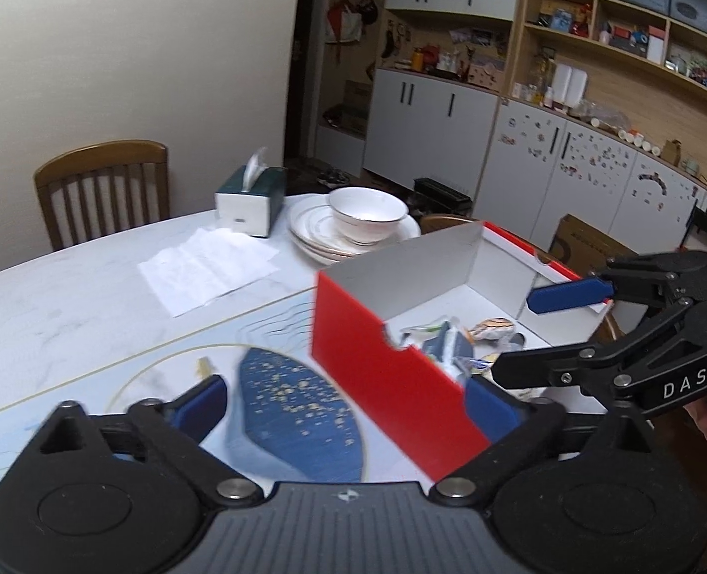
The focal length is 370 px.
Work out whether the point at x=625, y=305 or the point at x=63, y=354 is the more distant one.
point at x=625, y=305

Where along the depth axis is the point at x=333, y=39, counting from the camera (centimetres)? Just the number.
257.5

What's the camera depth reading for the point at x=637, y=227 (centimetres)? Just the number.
142.3

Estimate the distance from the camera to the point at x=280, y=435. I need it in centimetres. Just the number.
31.2

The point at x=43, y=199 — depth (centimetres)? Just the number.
82.6

